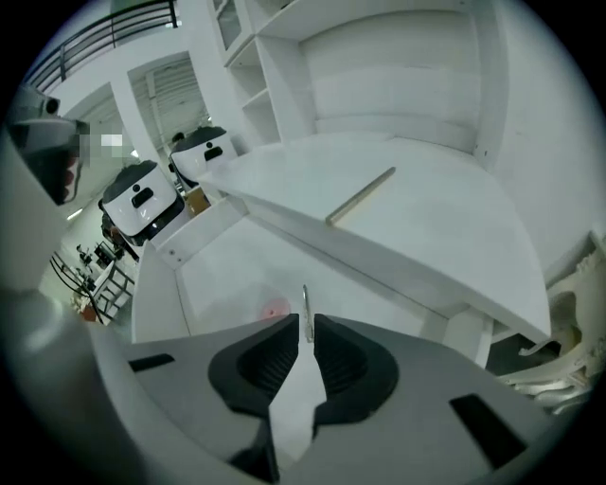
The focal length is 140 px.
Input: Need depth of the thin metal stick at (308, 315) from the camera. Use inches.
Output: 7.7in.
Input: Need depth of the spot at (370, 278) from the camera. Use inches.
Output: 8.3in.
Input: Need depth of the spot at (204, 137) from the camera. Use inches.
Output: 33.6in.
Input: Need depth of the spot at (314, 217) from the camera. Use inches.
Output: 5.2in.
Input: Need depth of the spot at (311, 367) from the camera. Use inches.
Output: 5.7in.
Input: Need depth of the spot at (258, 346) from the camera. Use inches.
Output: 2.4in.
